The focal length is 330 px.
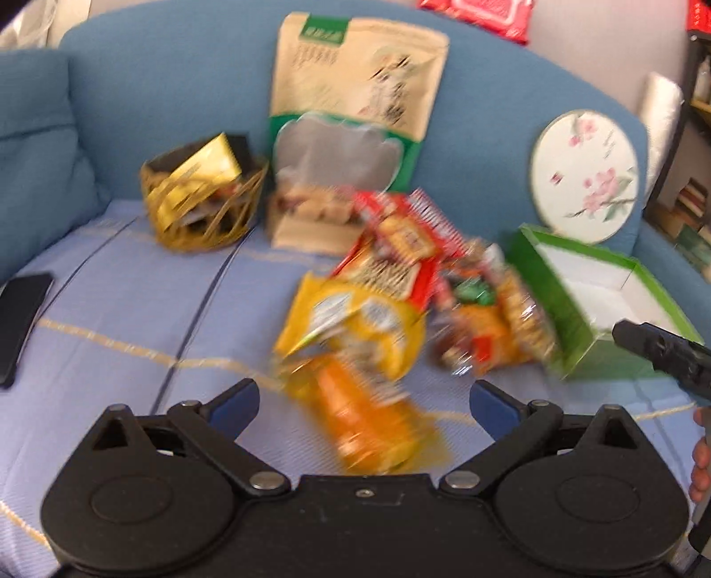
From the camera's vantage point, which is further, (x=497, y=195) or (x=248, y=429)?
(x=497, y=195)

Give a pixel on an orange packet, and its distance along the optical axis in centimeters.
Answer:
(378, 427), 16.5 centimeters

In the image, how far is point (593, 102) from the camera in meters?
0.354

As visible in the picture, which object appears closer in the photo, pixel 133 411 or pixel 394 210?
pixel 133 411

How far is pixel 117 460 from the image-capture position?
0.054m

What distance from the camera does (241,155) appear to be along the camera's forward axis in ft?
0.967

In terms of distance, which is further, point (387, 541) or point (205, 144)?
point (205, 144)

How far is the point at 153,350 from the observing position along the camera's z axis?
0.667 ft

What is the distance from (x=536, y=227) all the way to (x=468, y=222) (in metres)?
0.110

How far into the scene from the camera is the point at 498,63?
33.4 cm

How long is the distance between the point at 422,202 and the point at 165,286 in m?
0.266

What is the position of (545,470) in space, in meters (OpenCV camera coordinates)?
(0.039, 0.035, 0.057)

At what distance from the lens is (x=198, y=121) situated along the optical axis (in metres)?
0.337

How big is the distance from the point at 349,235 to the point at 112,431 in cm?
30.7

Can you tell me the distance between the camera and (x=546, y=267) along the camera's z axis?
33.6 cm

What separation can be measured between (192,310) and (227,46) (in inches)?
13.45

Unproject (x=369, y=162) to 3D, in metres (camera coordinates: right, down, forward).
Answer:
(0.006, -0.151, 0.328)

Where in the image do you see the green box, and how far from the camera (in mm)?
(591,356), 264 mm

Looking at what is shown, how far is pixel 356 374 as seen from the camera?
0.628ft
